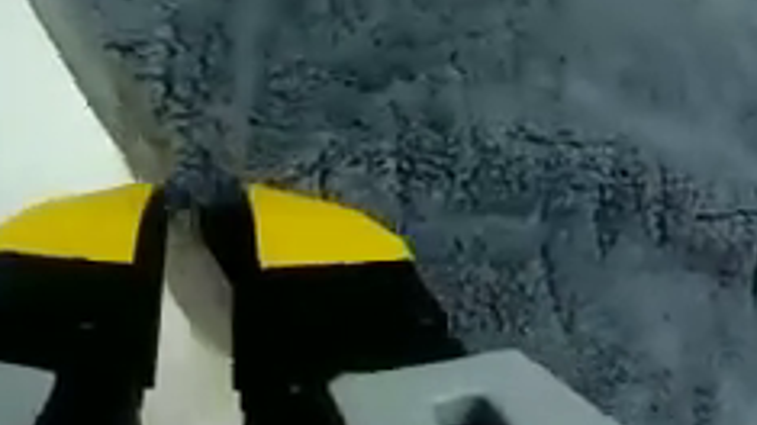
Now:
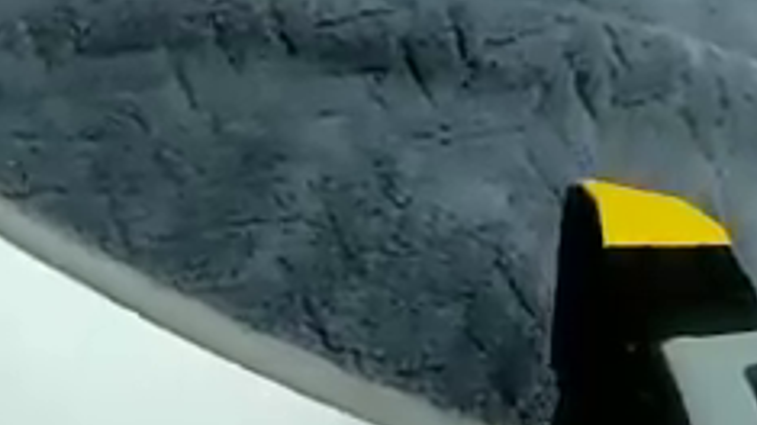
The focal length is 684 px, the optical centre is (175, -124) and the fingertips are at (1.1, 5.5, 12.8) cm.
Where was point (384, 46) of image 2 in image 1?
[745, 253]
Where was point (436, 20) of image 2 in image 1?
out of view
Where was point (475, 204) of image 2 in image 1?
out of view
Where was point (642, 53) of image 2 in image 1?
out of view
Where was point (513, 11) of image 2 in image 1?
out of view
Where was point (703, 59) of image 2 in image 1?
out of view
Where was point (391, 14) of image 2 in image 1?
out of view
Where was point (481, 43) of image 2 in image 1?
out of view
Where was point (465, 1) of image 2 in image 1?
out of view
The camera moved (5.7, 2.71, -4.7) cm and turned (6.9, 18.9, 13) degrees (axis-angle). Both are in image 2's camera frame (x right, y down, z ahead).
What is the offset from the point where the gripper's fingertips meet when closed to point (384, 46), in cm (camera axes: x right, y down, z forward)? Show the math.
Match in image 1: (745, 253)
Lens distortion: too large to triangulate
Estimated depth ≈ 18.1 cm
Right of the camera ≈ 5.9 cm
Down from the camera ≈ 4.8 cm
From the fingertips = (right, down, depth) - fingertips = (5.9, 4.8, 18.1) - (1.1, 5.5, 12.8) = (4.8, -0.7, 5.3) cm
Between the fingers? no
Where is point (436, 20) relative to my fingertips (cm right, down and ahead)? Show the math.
Match in image 1: out of view, so can't triangulate
Estimated depth ≈ 18.4 cm
Right of the camera ≈ 7.5 cm
Down from the camera ≈ 4.2 cm
From the fingertips = (right, down, depth) - fingertips = (7.5, 4.2, 18.4) - (1.1, 5.5, 12.8) = (6.4, -1.3, 5.6) cm
Between the fingers? no
